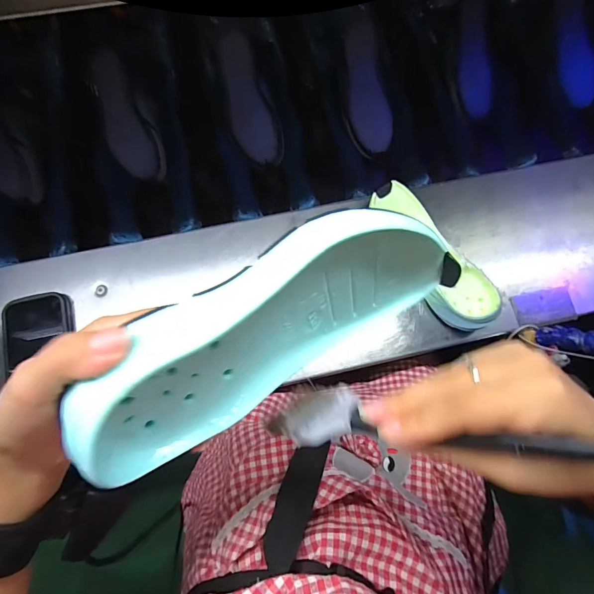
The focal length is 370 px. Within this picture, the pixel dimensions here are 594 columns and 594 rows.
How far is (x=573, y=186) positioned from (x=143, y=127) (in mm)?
670

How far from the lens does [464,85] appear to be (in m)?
0.64

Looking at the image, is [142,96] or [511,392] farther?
[142,96]

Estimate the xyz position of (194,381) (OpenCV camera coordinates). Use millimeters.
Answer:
(-54, 45, 196)

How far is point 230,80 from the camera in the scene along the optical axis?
580mm

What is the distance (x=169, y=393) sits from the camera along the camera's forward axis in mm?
190

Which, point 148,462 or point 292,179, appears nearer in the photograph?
point 148,462

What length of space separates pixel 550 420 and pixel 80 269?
0.55 metres

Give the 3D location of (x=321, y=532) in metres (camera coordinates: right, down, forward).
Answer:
(0.021, 0.196, 0.310)

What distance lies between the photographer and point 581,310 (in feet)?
1.70

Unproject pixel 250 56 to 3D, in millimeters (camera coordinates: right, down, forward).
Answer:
(-73, -379, 586)

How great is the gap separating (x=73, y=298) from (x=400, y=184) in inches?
18.61

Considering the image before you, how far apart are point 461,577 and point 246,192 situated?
54.7cm

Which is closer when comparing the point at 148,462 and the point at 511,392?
the point at 511,392

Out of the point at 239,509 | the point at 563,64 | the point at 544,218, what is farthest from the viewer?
the point at 563,64

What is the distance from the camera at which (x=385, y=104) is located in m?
0.61

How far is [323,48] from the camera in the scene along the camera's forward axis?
2.193 feet

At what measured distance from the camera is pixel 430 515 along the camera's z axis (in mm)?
357

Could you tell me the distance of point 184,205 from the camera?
582 mm

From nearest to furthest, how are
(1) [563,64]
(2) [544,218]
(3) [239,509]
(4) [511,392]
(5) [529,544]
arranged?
(4) [511,392]
(3) [239,509]
(2) [544,218]
(1) [563,64]
(5) [529,544]

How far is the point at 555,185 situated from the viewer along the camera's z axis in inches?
22.68

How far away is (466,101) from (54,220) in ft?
2.35

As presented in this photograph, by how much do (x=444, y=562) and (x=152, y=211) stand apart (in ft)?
1.88
